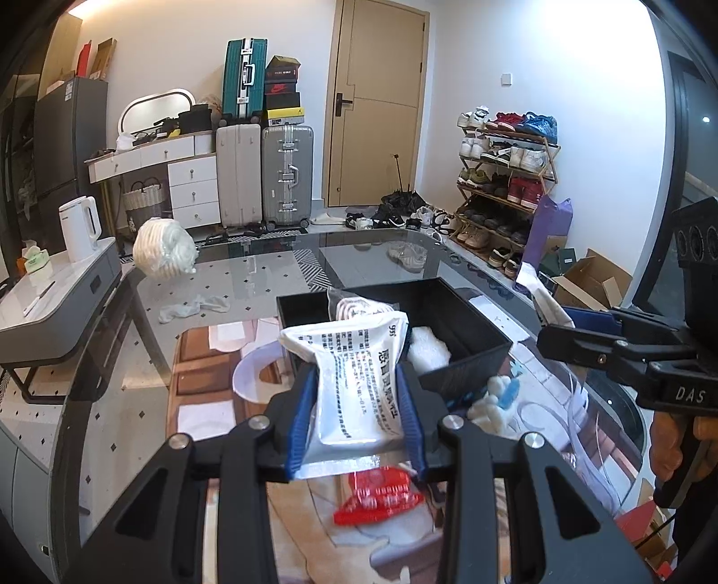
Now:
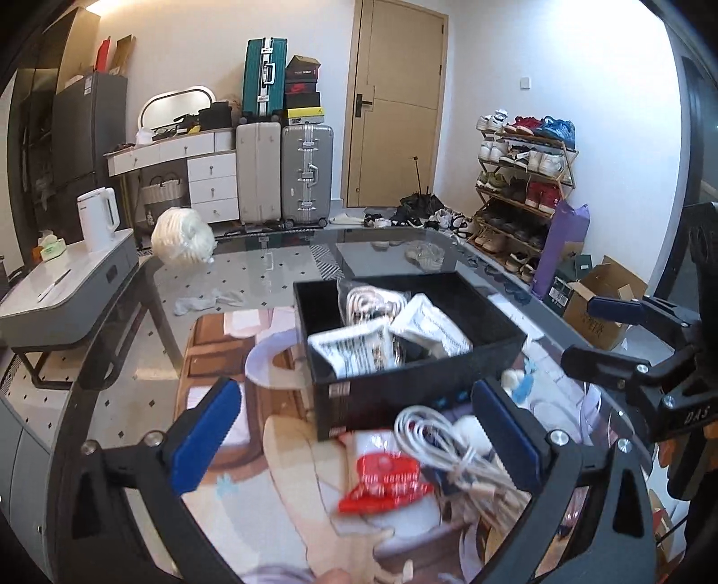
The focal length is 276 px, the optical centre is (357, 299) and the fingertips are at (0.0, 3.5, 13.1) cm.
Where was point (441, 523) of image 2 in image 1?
[434, 530]
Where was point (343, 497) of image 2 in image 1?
[337, 510]
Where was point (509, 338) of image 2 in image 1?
[495, 347]
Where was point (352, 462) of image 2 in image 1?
[344, 475]
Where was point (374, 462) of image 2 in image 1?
[365, 476]
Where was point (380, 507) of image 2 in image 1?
[374, 518]
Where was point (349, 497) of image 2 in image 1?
[343, 510]
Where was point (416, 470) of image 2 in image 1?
[407, 481]
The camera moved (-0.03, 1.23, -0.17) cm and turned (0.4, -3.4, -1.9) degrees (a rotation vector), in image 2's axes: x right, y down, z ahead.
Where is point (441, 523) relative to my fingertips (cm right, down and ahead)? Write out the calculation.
Match in image 1: (434, 530)
Lens distortion: too large to triangulate
Estimated depth ≈ 13.5 cm
Right of the camera ≈ 5.7 cm
Down from the camera ≈ 15.3 cm
From the fingertips = (right, down, depth) - fingertips = (5.7, 15.3, 13.5) - (0.0, 3.5, 13.1) = (5.7, 11.8, 0.4) cm
Between the fingers? no
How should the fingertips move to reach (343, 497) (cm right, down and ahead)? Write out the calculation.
Match in image 1: (337, 510)
Lens distortion: too large to triangulate
Estimated depth ≈ 14.1 cm
Right of the camera ≈ -0.9 cm
Down from the camera ≈ 12.5 cm
From the fingertips = (right, down, depth) - fingertips = (-0.9, 12.5, 14.1) - (0.0, 3.5, 13.1) = (-0.9, 9.0, 1.0) cm
Between the fingers? no
